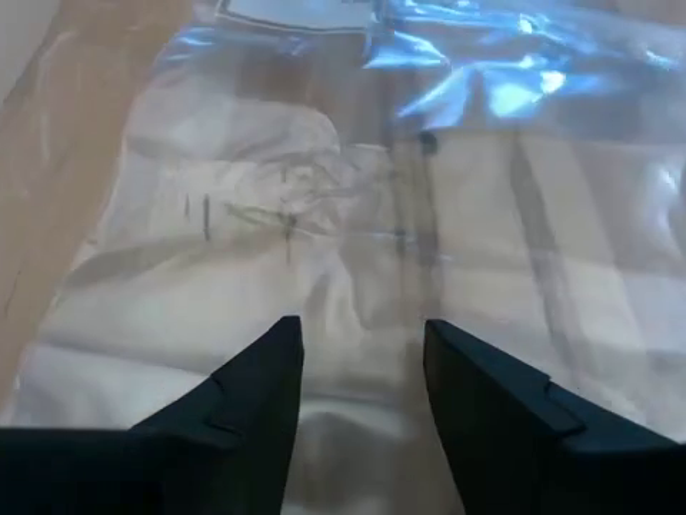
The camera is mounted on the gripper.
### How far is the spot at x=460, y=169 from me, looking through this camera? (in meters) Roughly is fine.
Approx. 0.14 m

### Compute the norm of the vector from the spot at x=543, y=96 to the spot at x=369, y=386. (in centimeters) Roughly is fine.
Approx. 12 cm

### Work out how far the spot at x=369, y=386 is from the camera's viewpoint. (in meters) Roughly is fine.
Approx. 0.10 m

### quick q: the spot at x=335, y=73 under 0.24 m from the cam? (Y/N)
Y

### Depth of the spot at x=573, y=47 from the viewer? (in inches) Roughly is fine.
Approx. 7 in

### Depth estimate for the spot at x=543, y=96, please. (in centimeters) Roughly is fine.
Approx. 16 cm

